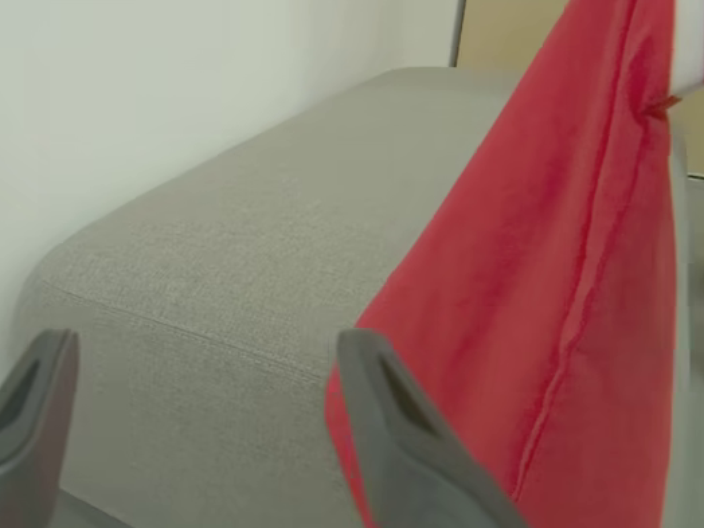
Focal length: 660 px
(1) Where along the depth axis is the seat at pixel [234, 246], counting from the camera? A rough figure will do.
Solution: Approximately 56cm.
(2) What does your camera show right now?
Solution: A red piece of fabric with a seam down it is held up in front of a grey upholstered surface, with a pale wall behind and two grey gripper fingers at the bottom of the view.
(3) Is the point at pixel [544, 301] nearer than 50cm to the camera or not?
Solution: yep
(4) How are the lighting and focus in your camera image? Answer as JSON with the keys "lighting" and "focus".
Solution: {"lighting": "soft and fairly even, without harsh shadows", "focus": "the fabrics are fairly clear, while the nearby gripper fingers are blurred"}
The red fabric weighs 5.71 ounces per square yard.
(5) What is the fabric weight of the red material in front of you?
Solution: The red fabric weighs 5.71 ounces per square yard.
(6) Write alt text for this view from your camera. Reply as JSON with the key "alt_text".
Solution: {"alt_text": "Red fabric hanging in front of a grey upholstered surface, with gripper fingers in the foreground"}
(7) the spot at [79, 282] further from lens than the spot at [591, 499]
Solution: yep
